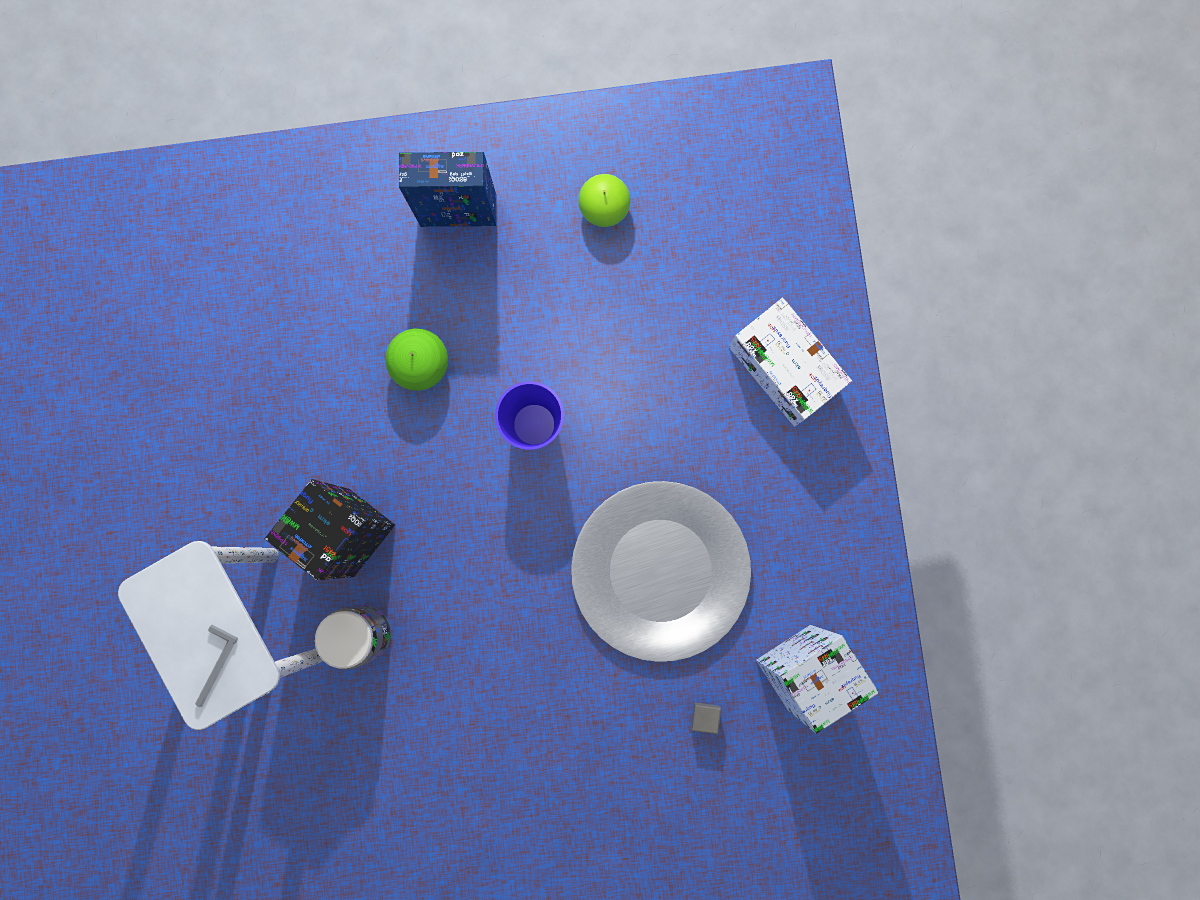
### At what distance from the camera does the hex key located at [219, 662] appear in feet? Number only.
3.9

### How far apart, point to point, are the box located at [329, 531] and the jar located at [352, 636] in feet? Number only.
0.4

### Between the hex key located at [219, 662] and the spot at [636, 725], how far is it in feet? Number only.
1.6

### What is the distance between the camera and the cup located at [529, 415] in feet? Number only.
4.8

